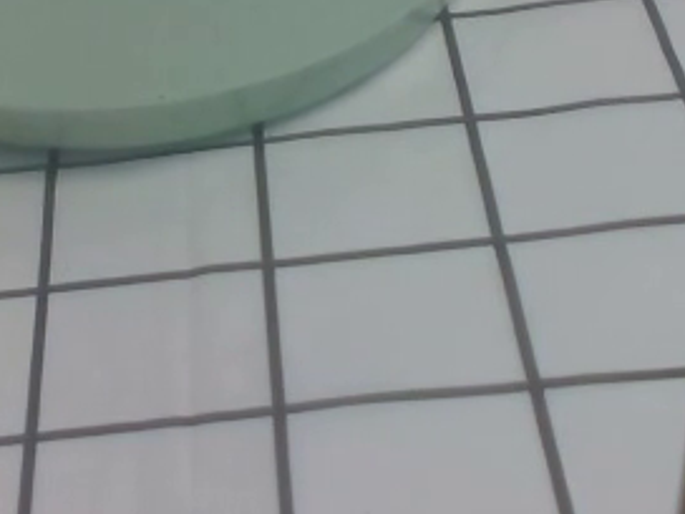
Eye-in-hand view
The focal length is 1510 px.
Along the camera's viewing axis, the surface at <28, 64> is thirty-five centimetres out.
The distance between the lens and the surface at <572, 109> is thirty-three centimetres.
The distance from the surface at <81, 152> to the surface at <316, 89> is five centimetres.
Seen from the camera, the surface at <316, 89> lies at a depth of thirty-three centimetres.
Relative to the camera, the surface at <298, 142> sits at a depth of thirty-three centimetres.
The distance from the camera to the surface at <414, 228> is thirty-one centimetres.
